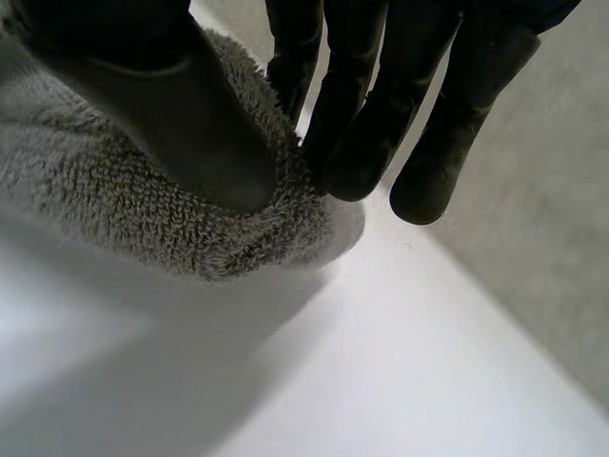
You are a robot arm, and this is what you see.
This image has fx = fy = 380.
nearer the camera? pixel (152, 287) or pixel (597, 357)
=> pixel (152, 287)
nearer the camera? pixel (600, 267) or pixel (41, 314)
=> pixel (41, 314)
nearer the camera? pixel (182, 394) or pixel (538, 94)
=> pixel (182, 394)
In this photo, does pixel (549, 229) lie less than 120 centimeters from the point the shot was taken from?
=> yes
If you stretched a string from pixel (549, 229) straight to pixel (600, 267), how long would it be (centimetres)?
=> 8.2 centimeters
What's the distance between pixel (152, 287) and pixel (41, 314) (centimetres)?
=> 9.0 centimeters
